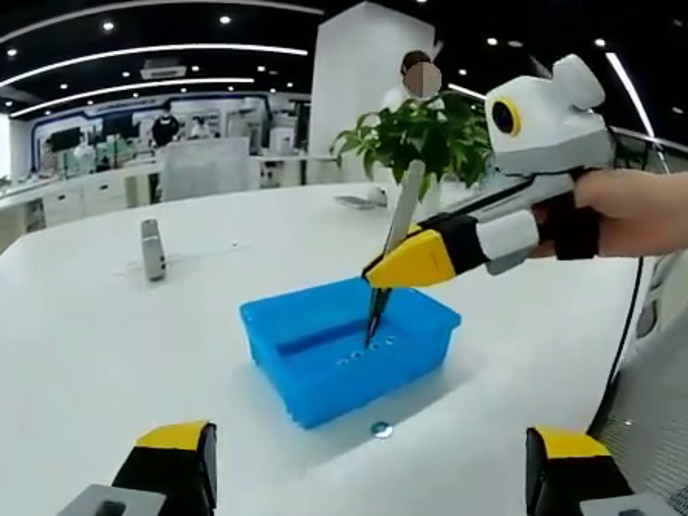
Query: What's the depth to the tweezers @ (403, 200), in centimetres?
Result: 18.6 cm
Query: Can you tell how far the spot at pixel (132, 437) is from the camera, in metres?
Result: 0.186 m
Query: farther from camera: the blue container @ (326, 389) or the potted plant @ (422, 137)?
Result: the potted plant
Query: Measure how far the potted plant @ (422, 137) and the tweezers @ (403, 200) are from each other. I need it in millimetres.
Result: 553 mm
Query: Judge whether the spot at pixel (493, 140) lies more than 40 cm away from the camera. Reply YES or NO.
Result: NO
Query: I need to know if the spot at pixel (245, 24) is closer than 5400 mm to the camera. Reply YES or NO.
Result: YES
